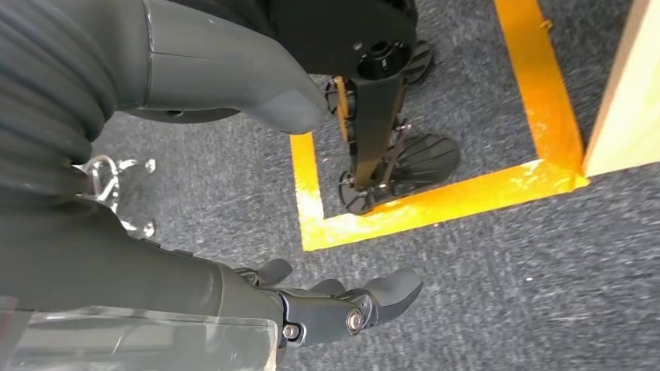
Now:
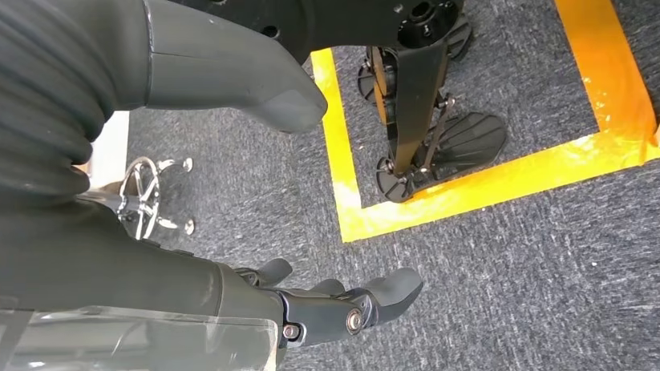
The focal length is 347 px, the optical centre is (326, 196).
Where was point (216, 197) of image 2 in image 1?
[178, 200]
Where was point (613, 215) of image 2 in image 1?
[546, 235]
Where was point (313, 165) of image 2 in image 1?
[278, 174]
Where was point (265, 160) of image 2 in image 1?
[230, 166]
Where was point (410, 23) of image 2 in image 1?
[370, 57]
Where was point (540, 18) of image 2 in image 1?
[492, 52]
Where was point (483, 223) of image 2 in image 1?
[435, 238]
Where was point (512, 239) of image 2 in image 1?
[460, 254]
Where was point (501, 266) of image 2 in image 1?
[450, 279]
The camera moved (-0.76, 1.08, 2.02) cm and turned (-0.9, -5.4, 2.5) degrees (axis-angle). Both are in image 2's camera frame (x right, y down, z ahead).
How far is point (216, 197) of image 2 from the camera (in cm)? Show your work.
Same point in image 1: (178, 200)
Lens distortion: small
With the camera's turn undone = (178, 200) rotated by (0.9, 5.4, -2.5) degrees = (215, 200)
Shift in y = 200 - 197 = 3 px, too small to triangulate
Estimated depth: about 104.3 cm
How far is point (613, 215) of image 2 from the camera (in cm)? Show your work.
Same point in image 1: (546, 235)
Lens distortion: small
With the camera's turn undone = (546, 235) rotated by (0.9, 5.4, -2.5) degrees = (596, 221)
Shift in x = 596 - 613 = -17 px
Pixels from centre = 596 - 326 = 270 px
Depth = (focal length * move right - pixels from centre * move ahead) / shift = (347 * (-0.76) - 270 * 2.02) / (-17) = (-263.72 - 545.4) / (-17) = -809.12 / (-17) = 47.6 cm
